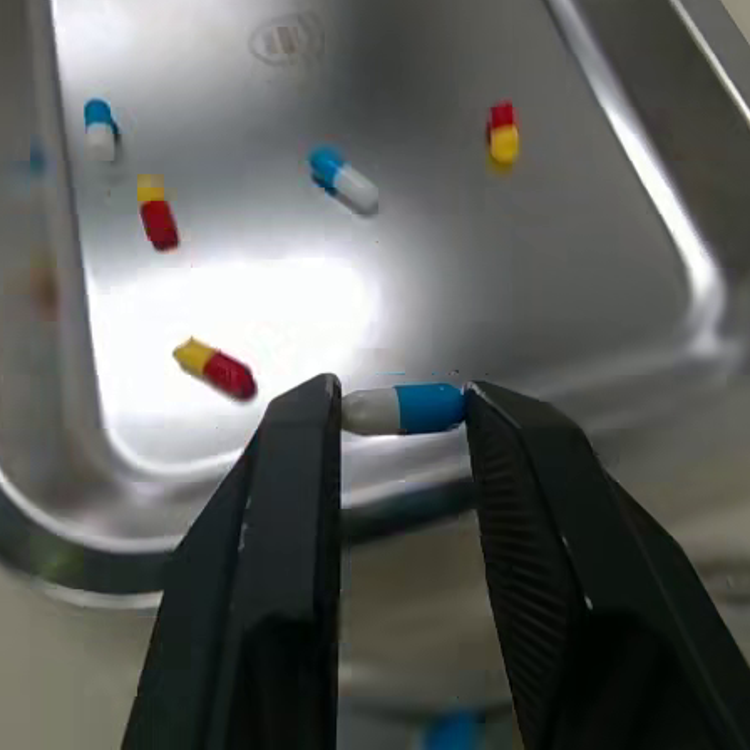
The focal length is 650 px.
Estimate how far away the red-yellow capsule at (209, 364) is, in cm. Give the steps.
Physical size ≈ 2.2 cm
Edges: (178, 347), (254, 389)
Size in pixels = √((254 − 178)² + (389 − 347)²) = 87 px
Distance = focal length × physical size / size in pixels = 650 × 2.2 / 87 = 16.4 cm
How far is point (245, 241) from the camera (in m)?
0.183
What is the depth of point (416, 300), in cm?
17.6
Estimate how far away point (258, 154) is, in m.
0.195
